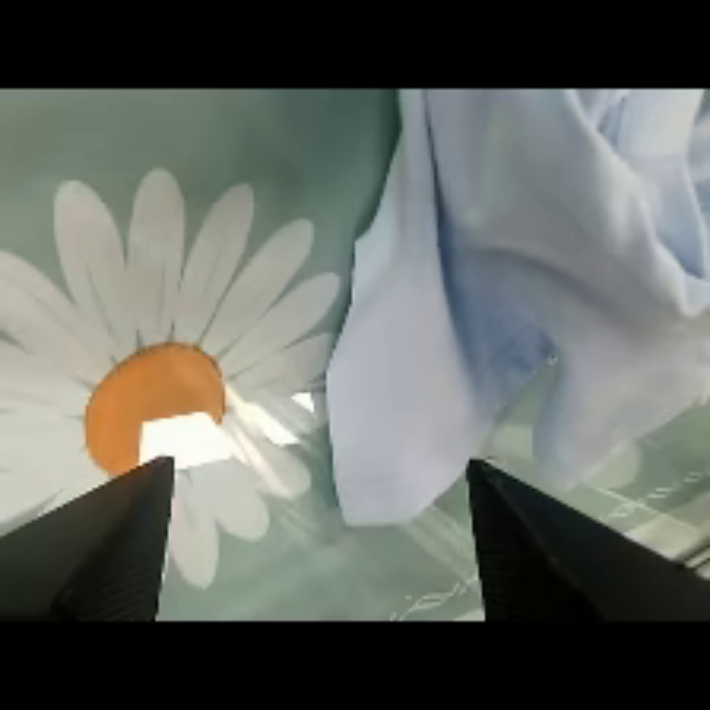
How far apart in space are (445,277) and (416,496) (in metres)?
0.081

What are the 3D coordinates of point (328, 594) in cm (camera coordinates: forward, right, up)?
(27.0, -0.1, -8.1)

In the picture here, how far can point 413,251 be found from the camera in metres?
0.228

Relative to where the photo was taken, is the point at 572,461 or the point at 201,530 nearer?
the point at 201,530

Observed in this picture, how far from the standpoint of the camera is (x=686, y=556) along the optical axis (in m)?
0.479

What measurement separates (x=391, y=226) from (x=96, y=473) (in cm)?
10.6

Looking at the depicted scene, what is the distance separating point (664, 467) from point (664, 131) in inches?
7.90

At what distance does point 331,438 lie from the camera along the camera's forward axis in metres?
0.235

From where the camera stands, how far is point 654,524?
1.399 feet

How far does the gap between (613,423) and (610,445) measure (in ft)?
0.053

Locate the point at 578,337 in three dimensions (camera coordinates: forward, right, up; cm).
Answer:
(29.0, 9.4, 1.1)

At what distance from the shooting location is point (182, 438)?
204mm

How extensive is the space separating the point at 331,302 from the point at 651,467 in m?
0.251

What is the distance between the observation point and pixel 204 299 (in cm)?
19.2

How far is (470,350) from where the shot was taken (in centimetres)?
26.2

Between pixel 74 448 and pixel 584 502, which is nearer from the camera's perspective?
pixel 74 448

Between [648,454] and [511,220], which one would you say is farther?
[648,454]

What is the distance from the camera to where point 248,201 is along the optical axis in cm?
19.0

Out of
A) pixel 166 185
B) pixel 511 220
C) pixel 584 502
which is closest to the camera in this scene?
pixel 166 185

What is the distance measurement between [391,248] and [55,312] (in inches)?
3.83

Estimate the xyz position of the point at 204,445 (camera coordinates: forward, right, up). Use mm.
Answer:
(209, -35, -21)

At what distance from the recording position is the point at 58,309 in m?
0.171

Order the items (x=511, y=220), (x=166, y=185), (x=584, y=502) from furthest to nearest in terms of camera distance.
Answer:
1. (x=584, y=502)
2. (x=511, y=220)
3. (x=166, y=185)
